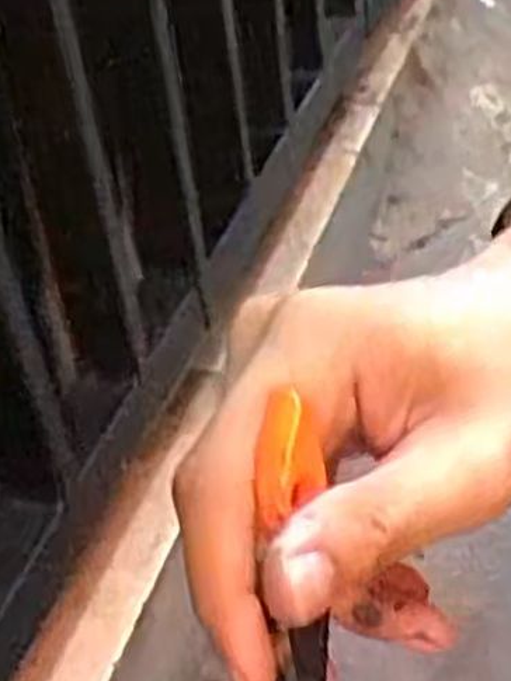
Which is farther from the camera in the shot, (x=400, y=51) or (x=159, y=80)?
(x=400, y=51)

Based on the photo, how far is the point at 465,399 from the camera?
261 mm

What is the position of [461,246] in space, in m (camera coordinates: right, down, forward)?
(0.192, -0.086, 1.022)

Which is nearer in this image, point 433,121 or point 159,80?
point 159,80

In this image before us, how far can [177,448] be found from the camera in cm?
72.0

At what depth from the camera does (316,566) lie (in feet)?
0.74

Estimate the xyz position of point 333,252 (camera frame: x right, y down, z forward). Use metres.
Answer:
(0.073, -0.080, 1.025)

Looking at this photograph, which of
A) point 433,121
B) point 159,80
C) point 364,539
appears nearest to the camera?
point 364,539

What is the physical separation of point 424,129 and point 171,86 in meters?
0.46

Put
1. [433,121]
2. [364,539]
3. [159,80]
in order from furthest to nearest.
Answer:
[433,121] → [159,80] → [364,539]

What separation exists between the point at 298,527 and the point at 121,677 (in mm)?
389

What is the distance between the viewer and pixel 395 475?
0.25 meters

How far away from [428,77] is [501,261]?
88.8 centimetres

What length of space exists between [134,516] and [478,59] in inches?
30.21

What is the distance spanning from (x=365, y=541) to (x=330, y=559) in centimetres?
1.1

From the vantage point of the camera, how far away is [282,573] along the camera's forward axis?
223 mm

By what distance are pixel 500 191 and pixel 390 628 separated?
86.1 centimetres

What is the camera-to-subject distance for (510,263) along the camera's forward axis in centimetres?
30.1

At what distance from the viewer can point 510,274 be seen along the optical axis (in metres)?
0.30

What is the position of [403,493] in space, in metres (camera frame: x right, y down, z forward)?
(0.034, 0.035, 0.244)

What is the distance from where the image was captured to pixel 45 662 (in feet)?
1.89

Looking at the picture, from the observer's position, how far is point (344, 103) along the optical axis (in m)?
1.05
